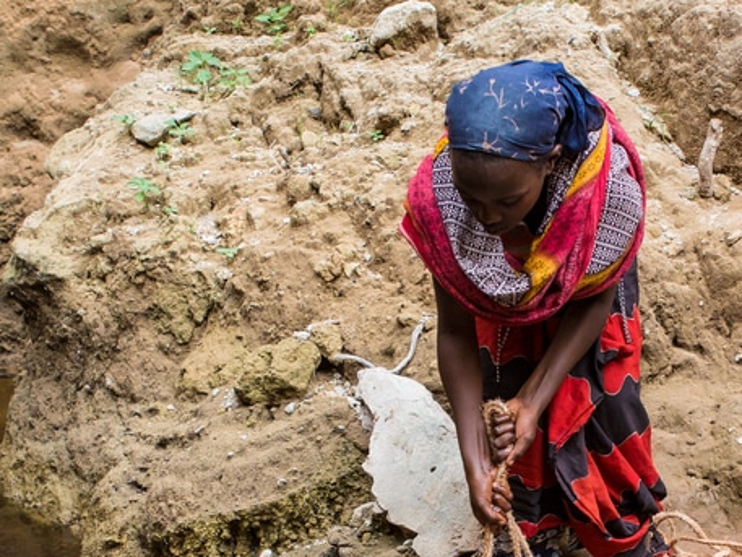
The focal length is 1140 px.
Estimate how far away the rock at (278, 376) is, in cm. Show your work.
Endpoints: (235, 386), (321, 357)
True size ≈ 34.1 cm
Size in pixels = √((321 - 235)² + (386 - 357)²) = 91 px
Depth = focal length × true size / size in pixels = 1140 × 34.1 / 91 = 427.2 cm
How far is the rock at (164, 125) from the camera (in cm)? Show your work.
Endpoints: (138, 143), (185, 109)
True size ≈ 27.0 cm
Size in pixels = √((185 - 138)² + (143 - 109)²) = 58 px
Depth = focal length × true size / size in pixels = 1140 × 27.0 / 58 = 530.7 cm
